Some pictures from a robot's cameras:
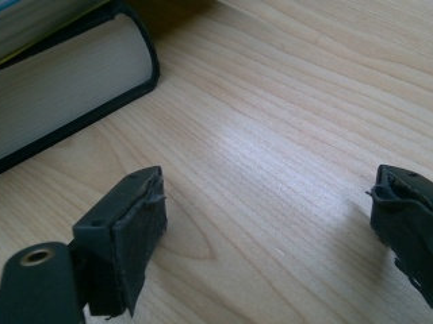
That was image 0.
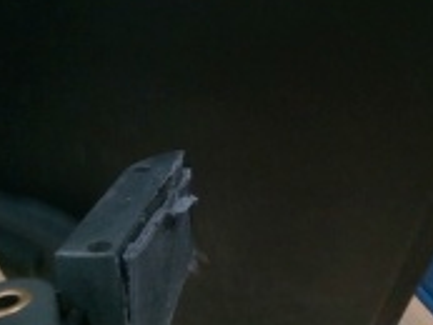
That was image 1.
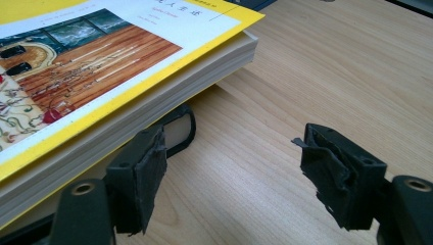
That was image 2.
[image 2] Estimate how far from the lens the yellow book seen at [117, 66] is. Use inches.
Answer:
~4.6 inches
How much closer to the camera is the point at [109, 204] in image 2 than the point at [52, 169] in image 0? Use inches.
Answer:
2.5 inches
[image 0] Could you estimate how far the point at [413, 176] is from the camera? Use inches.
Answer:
~3.1 inches
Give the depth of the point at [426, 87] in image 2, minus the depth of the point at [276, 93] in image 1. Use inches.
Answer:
4.3 inches
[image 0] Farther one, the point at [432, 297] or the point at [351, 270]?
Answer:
The point at [351, 270]
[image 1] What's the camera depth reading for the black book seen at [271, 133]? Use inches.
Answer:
~5.6 inches
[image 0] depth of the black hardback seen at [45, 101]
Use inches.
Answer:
~4.6 inches
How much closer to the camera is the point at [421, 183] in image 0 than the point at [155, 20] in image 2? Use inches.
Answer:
3.0 inches
